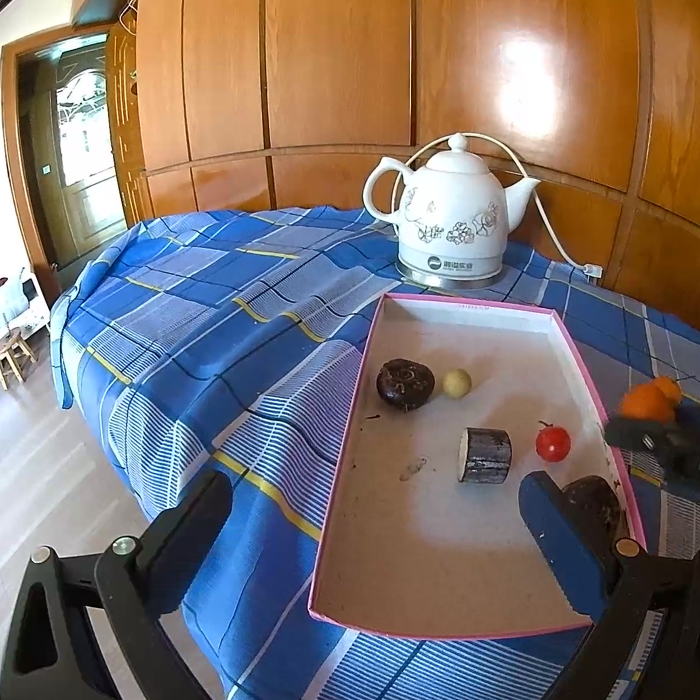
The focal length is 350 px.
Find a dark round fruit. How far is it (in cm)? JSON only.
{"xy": [404, 385], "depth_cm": 25.2}
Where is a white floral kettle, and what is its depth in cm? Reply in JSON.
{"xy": [452, 213], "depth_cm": 37.0}
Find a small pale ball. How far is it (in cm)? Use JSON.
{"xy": [457, 382], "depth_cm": 26.2}
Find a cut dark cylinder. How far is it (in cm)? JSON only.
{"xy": [485, 455], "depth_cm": 19.1}
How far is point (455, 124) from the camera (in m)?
0.465
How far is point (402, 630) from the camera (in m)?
0.143
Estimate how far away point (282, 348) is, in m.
0.318
